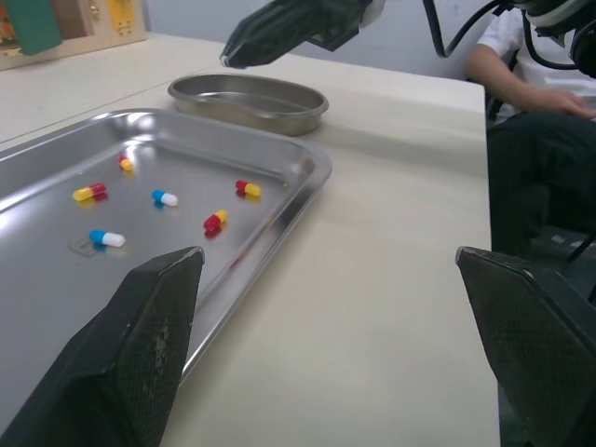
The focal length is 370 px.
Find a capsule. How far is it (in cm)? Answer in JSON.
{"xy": [98, 188], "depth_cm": 25.5}
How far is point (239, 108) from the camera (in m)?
0.346
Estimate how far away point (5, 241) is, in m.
0.212
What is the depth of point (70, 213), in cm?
23.9
